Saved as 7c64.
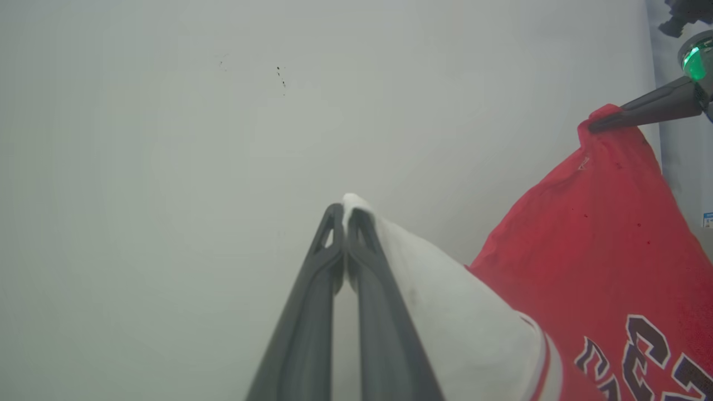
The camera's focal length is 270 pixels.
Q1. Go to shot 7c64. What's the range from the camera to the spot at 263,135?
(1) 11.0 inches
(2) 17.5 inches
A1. 2

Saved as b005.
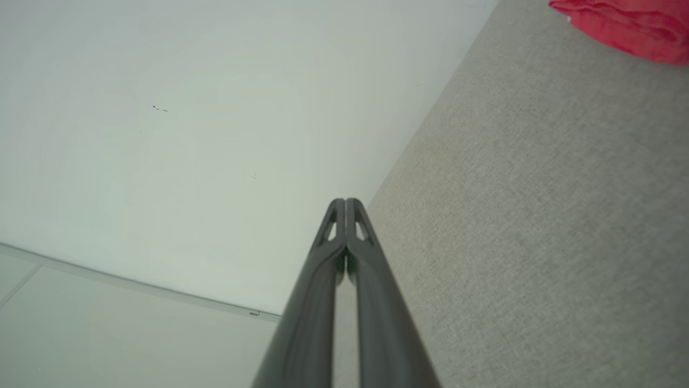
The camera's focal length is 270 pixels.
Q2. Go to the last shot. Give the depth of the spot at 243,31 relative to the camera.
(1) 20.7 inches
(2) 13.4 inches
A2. 1

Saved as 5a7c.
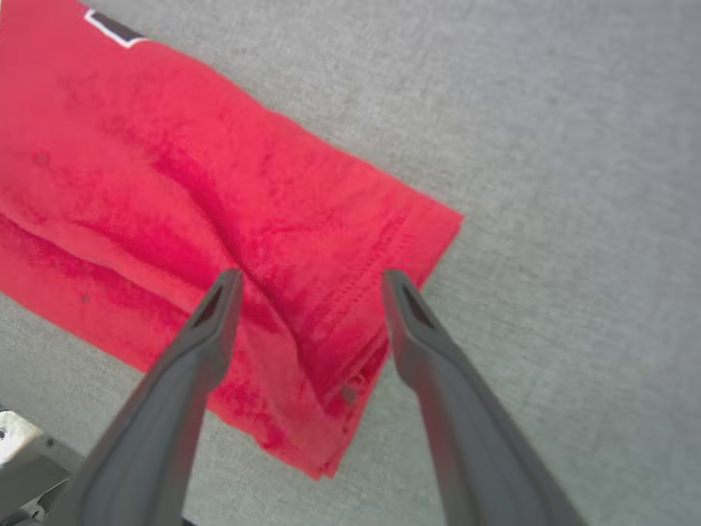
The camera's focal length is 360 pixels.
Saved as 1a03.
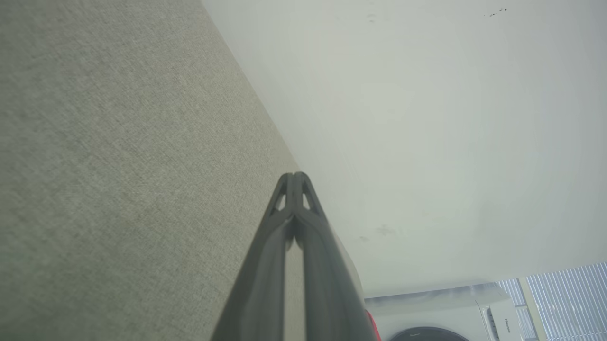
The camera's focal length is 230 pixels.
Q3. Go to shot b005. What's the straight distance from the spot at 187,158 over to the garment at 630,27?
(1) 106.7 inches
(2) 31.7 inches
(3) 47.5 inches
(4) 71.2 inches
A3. 2

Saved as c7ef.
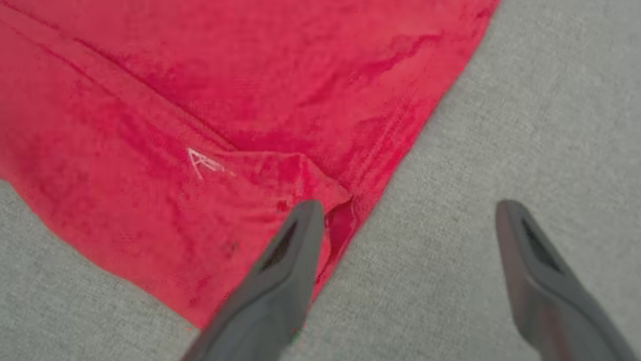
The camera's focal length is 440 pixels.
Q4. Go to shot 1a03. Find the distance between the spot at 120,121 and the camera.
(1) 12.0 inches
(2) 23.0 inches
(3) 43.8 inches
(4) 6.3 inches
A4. 4

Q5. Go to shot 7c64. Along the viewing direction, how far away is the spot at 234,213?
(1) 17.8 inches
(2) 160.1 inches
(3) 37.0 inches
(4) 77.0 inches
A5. 1

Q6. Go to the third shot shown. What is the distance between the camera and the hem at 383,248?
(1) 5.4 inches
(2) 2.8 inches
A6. 1

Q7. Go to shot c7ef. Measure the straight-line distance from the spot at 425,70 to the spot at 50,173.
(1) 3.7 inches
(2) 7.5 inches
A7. 2

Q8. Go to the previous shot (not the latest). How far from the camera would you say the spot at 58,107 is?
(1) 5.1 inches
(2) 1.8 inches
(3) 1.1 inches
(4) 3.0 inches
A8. 1

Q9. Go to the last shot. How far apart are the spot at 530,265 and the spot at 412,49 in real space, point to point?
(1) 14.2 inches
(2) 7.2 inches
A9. 2

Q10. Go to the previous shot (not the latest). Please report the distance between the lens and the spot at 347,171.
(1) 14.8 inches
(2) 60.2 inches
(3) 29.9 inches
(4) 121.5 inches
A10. 3

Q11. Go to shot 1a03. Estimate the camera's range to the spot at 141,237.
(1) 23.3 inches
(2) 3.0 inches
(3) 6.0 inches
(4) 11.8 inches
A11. 3

